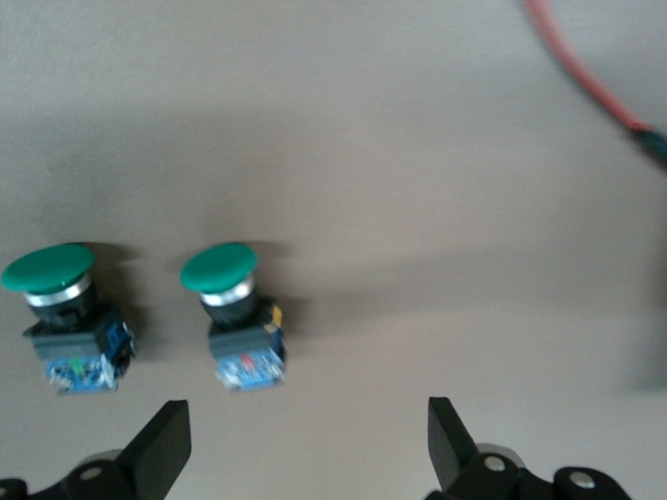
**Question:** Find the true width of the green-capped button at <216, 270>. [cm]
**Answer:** 3.8

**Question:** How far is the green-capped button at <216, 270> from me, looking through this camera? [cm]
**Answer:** 20.0

